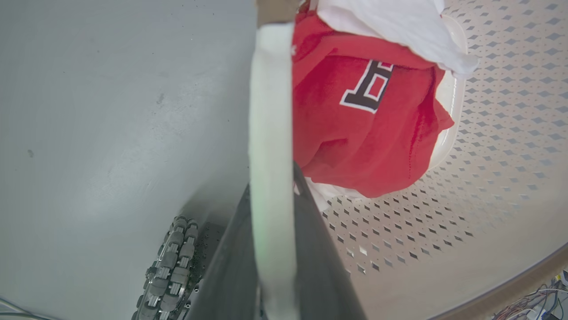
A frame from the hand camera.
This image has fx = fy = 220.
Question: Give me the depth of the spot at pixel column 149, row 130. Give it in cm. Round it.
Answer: 39 cm

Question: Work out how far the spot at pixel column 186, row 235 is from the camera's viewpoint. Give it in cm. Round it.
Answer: 33 cm

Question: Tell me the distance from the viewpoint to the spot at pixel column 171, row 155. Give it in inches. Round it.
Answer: 16 in

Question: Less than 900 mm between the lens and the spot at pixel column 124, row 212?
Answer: yes

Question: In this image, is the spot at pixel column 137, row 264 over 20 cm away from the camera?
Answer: yes

